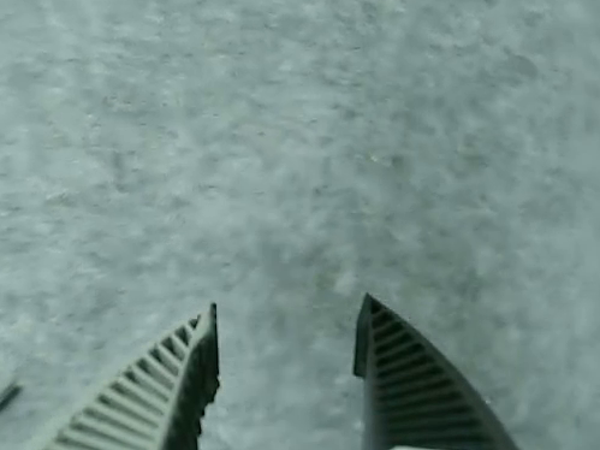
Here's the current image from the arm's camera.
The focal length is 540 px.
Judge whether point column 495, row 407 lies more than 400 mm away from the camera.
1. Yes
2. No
2. No
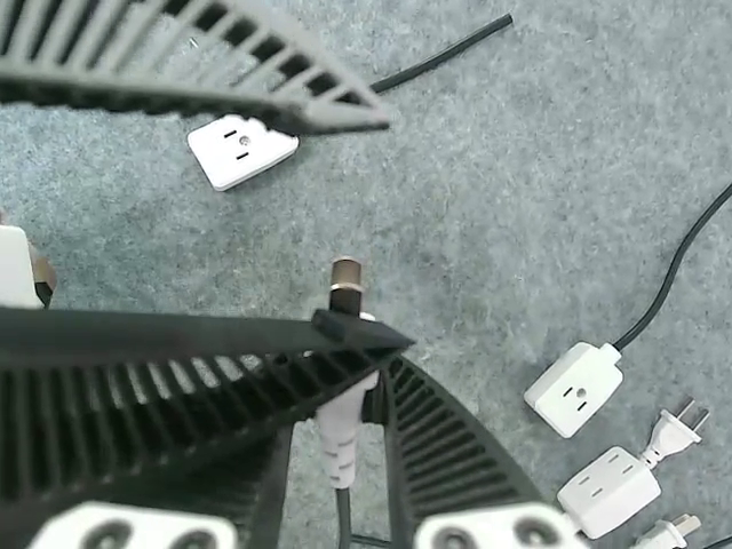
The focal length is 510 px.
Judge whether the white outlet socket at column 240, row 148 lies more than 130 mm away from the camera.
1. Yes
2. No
1. Yes
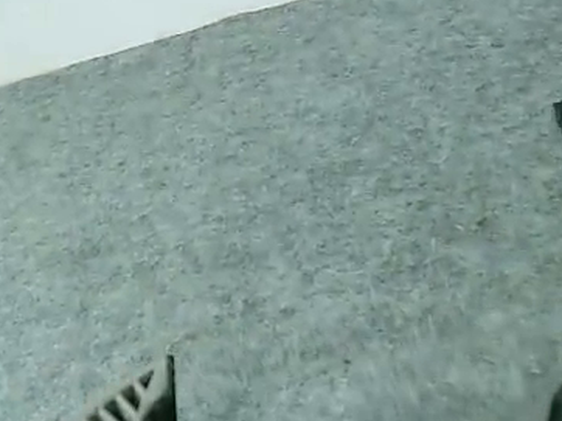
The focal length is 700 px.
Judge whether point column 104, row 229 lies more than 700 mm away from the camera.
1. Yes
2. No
2. No
